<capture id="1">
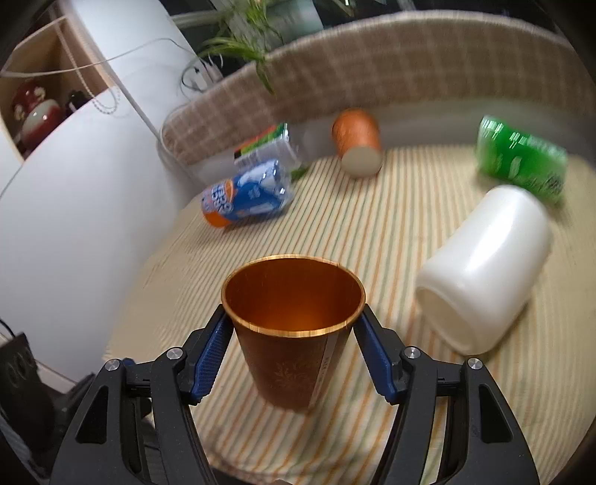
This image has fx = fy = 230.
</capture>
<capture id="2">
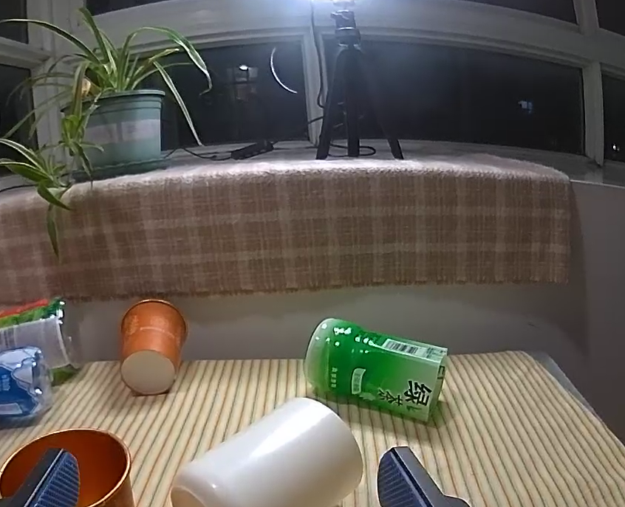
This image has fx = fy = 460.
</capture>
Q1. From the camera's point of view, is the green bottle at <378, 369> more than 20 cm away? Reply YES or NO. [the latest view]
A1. YES.

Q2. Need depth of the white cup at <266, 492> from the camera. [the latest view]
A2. The image puts the white cup at <266, 492> at a depth of 20.2 cm.

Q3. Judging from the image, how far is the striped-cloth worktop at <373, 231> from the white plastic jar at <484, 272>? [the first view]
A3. The distance of the striped-cloth worktop at <373, 231> from the white plastic jar at <484, 272> is about 14.0 cm.

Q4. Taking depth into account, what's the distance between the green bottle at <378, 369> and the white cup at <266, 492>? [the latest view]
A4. The green bottle at <378, 369> and the white cup at <266, 492> are 17.6 cm apart.

